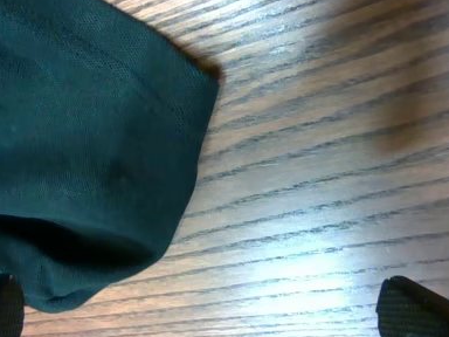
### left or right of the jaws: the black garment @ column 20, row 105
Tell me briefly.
Confirmed: left.

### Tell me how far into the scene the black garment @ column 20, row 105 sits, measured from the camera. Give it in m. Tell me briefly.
Somewhere near 0.140 m.

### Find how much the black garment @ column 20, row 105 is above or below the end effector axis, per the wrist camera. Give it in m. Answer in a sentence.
It's 0.030 m up.

